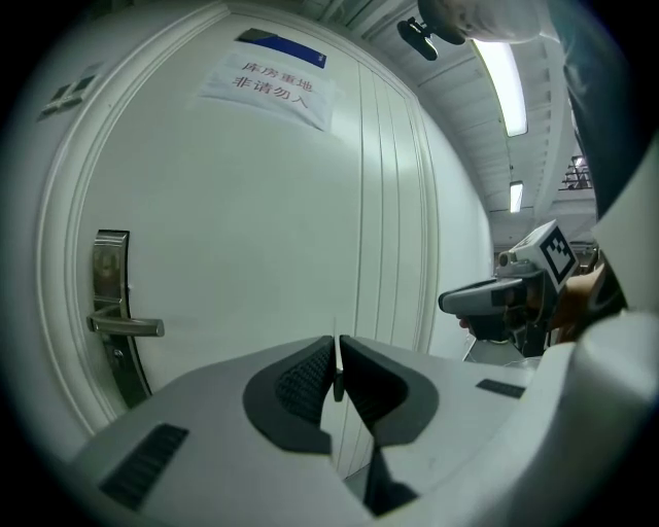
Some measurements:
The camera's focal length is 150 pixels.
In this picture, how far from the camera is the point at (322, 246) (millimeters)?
313 mm.

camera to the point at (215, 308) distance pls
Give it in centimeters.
21.0 cm.

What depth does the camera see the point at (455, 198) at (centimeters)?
76.9 cm.

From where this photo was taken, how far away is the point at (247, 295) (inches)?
9.4 in.

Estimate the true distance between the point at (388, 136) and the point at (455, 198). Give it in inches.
25.7 in.

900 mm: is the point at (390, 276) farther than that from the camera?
No.

